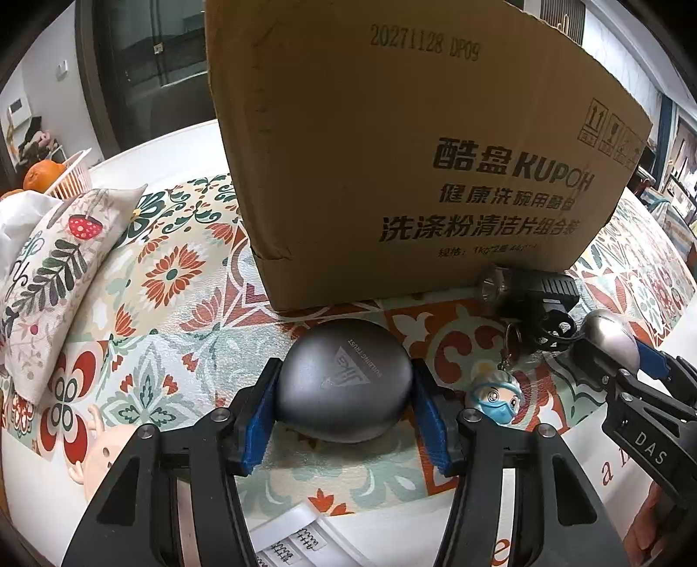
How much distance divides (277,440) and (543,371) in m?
0.148

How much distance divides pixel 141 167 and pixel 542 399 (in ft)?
1.754

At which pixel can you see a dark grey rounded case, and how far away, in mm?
(343, 385), 93 mm

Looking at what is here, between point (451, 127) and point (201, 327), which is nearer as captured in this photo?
point (451, 127)

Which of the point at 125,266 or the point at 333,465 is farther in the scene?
the point at 125,266

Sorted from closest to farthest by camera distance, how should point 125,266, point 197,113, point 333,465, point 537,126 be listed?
point 537,126
point 333,465
point 125,266
point 197,113

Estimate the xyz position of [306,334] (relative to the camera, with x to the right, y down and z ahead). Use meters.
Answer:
(-0.016, 0.016, 0.109)

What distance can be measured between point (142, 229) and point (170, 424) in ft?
0.618

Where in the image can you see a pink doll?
(109,449)

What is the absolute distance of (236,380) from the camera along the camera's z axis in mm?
120

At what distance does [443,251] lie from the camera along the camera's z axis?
0.383 ft

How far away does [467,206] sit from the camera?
0.312 ft

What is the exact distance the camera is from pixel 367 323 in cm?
11.4

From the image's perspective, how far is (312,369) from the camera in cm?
9.5

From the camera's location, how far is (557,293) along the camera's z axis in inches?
4.72

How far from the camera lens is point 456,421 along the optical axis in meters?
0.073

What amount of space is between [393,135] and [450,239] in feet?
0.193

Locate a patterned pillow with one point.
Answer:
[52, 271]

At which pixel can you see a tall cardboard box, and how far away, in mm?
[414, 152], 73 mm

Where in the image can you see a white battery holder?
(296, 541)

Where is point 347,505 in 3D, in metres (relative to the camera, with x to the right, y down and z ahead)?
(0.001, 0.088, 0.087)

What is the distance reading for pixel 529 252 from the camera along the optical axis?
0.429 feet

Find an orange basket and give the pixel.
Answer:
[65,174]
